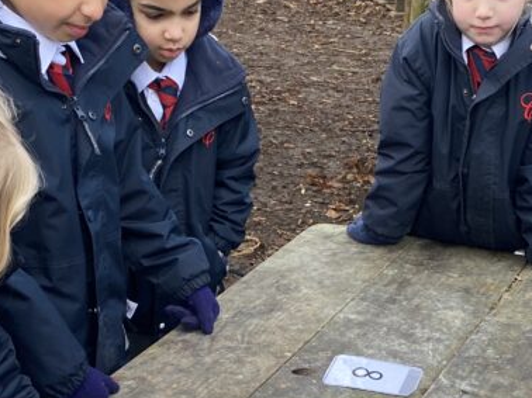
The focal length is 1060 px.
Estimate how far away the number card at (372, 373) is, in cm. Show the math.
Endpoints: (327, 368), (420, 383)
Physical size ≈ 23.3 cm
Apparent size = √((420 - 327)² + (383 - 368)²) = 94 px
Depth = focal length · physical size / apparent size = 1060 · 23.3 / 94 = 262.7 cm
